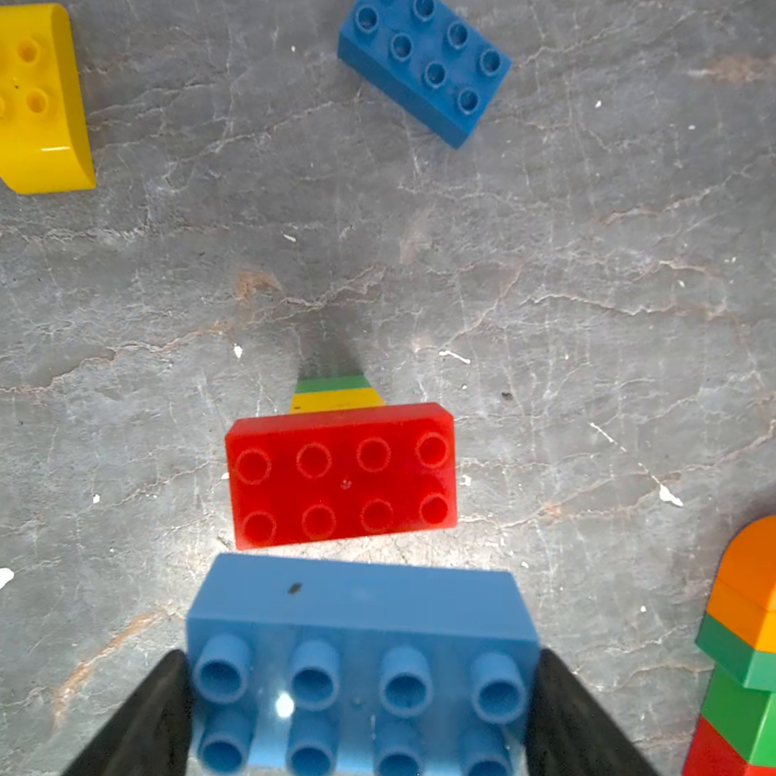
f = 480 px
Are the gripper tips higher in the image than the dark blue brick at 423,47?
No.
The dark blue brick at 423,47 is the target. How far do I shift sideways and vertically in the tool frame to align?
Right 0.026 m, up 0.116 m.
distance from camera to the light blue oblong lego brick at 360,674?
0.086 m.
